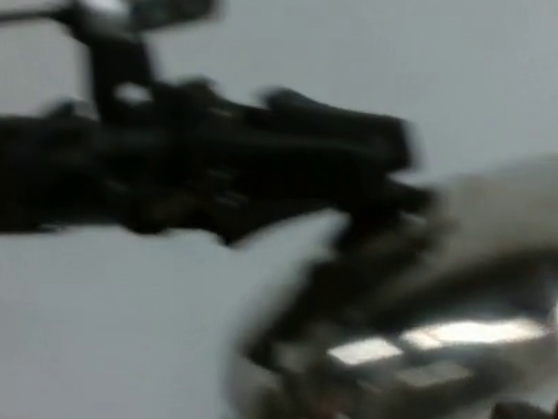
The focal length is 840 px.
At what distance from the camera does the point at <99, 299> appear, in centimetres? about 99.2cm
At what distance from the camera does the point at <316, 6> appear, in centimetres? about 73.3cm
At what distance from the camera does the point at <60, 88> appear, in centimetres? about 85.6cm
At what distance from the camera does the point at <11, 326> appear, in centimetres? about 107.8cm
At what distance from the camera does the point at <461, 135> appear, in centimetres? about 69.8cm
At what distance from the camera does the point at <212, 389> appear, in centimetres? about 94.2cm
